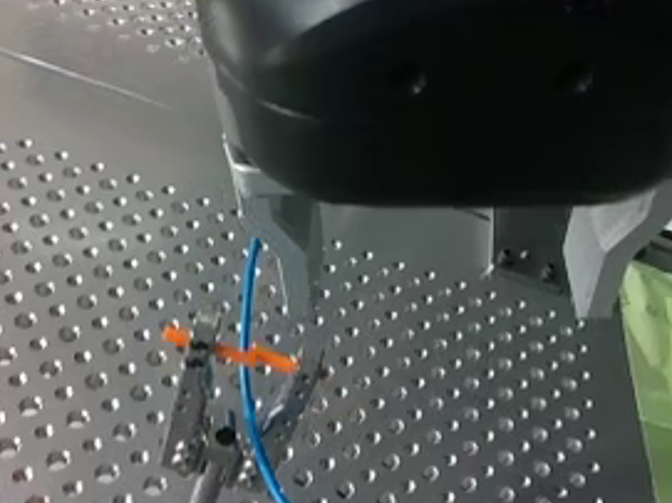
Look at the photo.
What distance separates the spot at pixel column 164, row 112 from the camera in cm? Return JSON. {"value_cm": 48.3}
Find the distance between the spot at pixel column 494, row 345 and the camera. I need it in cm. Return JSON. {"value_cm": 42.7}
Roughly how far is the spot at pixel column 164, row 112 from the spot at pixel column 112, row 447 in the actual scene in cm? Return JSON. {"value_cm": 23.0}
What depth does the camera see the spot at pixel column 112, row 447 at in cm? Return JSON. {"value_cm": 32.9}
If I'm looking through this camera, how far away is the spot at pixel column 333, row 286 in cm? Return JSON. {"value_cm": 42.3}
